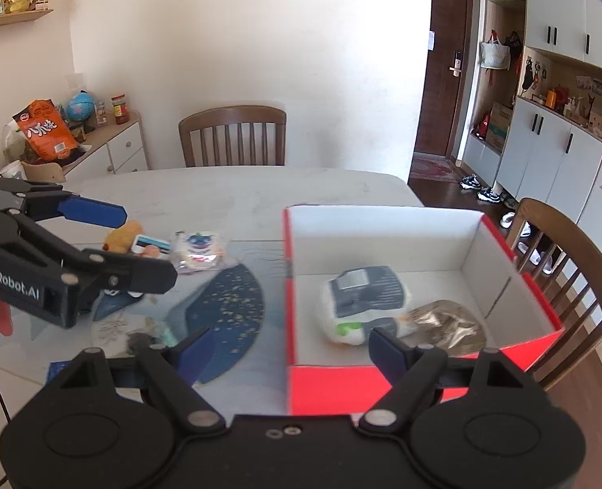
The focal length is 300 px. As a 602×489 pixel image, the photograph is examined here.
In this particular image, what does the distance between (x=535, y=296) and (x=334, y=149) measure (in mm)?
1190

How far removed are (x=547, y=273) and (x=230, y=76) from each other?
2167mm

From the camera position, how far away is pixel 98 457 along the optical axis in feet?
0.11

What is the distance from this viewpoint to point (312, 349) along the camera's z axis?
0.32 m

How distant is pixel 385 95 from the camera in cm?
116.6

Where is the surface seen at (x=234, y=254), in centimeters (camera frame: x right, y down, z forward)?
(-10.1, 1.6, 45.2)

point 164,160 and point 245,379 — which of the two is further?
point 164,160

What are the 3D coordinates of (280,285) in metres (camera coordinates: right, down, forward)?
(-0.028, 0.056, 0.404)

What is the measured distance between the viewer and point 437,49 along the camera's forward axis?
223.3 cm

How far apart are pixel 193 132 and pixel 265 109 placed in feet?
1.04

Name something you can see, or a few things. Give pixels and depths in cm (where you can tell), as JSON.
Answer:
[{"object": "red cardboard box", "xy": [381, 382]}, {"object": "card", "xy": [151, 243], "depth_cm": 44.0}, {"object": "sideboard", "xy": [111, 148], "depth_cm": 97.4}, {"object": "white-and-blue wipes pack", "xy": [365, 301], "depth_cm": 32.8}, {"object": "round dark blue mat", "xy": [224, 305], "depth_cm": 37.3}, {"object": "small snack packet", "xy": [199, 251], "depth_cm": 39.9}]

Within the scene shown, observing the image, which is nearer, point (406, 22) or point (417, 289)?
point (417, 289)

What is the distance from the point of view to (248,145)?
4.178ft

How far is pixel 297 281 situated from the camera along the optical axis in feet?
1.33

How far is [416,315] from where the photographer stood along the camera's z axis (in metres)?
0.32

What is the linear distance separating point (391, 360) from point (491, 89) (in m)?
3.18

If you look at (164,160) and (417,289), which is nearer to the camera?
(417,289)

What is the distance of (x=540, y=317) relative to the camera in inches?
9.49
